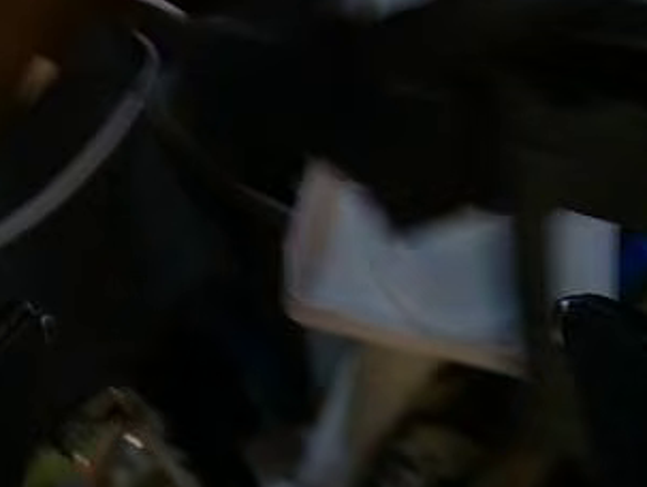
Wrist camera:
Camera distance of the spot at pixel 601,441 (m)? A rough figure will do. 0.10 m
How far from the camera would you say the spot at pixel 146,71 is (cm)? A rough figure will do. 30 cm
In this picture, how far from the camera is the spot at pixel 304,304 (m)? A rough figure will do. 0.27 m
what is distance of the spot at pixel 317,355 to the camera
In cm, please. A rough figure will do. 33 cm
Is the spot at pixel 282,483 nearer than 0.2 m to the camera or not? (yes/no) no
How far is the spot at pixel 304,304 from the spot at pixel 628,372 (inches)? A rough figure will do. 7 in
